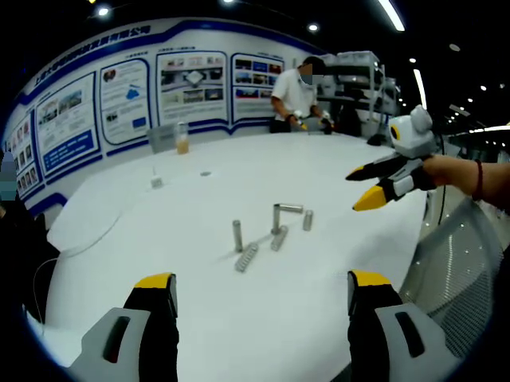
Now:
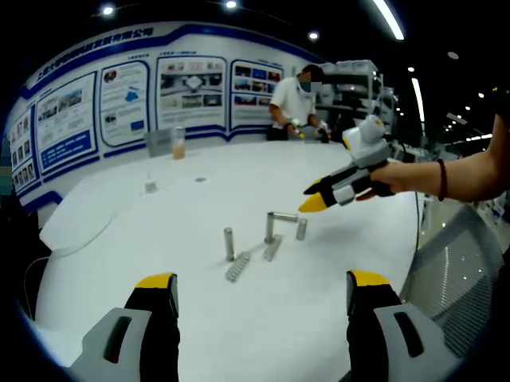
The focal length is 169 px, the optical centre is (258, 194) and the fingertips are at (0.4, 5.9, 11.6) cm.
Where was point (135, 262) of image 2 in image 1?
[143, 258]
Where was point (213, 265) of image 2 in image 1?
[221, 257]
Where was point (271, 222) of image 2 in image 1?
[277, 213]
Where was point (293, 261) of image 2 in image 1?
[299, 251]
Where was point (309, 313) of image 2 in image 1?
[315, 302]
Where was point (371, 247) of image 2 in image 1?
[376, 237]
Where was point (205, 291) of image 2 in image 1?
[214, 283]
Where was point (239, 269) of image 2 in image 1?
[247, 260]
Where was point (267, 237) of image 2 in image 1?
[273, 228]
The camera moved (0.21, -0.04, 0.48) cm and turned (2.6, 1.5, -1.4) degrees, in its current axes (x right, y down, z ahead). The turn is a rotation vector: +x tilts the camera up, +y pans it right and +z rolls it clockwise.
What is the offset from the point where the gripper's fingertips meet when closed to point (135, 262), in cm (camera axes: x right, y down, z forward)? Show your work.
Same point in image 1: (143, 258)
Lens distortion: too large to triangulate
Depth by eye ≈ 21.7 cm
Right of the camera ≈ -21.2 cm
Down from the camera ≈ 11.6 cm
Offset = (right, down, depth) - fingertips = (-21.2, 11.6, 21.7) - (0.4, 5.9, 11.6) = (-21.6, 5.7, 10.1) cm
Would the fingertips close on that exact spot? no
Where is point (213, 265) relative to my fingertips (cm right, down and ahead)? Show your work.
Same point in image 1: (221, 257)
Lens distortion: small
Corrected for the turn = (221, 257) rotated by (-2.6, -1.5, 1.4) degrees = (214, 265)
Parallax in x = 214 - 213 = 1 px, too small to triangulate
Depth by eye ≈ 23.8 cm
Right of the camera ≈ -7.0 cm
Down from the camera ≈ 10.9 cm
Offset = (right, down, depth) - fingertips = (-7.0, 10.9, 23.8) - (0.4, 5.9, 11.6) = (-7.4, 5.0, 12.2) cm
Would the fingertips close on that exact spot? no
